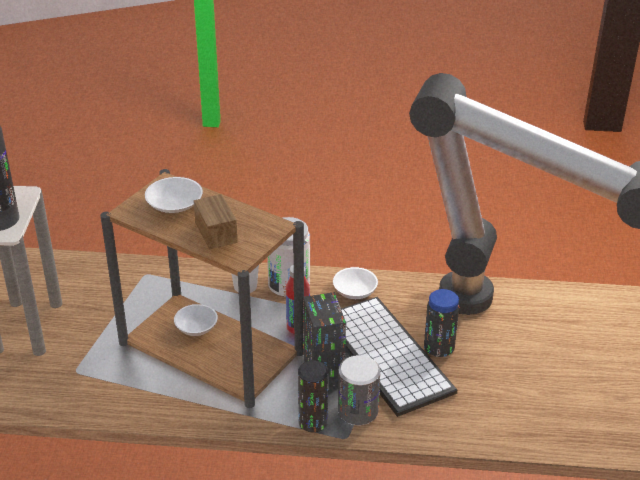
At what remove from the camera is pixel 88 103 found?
177.34 inches

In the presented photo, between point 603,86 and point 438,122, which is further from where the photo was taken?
point 603,86

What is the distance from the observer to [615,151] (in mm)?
4229

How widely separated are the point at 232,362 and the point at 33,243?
1882 mm

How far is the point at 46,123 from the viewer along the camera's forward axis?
4.38 meters

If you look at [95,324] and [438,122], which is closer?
[438,122]

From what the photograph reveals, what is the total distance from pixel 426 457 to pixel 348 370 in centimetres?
20.5

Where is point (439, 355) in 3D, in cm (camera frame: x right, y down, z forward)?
(23.1, 22.3, 208.8)

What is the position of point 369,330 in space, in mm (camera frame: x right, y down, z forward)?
(98, 178, 2131)

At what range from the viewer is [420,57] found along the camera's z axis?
484.2cm

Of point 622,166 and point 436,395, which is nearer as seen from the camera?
point 622,166

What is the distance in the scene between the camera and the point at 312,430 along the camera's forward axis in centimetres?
193.1

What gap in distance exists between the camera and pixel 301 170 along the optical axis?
4.11m

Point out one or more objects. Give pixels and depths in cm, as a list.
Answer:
- can (313, 396): 187.9 cm
- block (215, 221): 183.8 cm

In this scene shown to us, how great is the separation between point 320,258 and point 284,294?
4.785 ft

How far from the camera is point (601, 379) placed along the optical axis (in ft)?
6.73

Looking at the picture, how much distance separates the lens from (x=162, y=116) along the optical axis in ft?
14.51

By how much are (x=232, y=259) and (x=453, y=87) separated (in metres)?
0.52
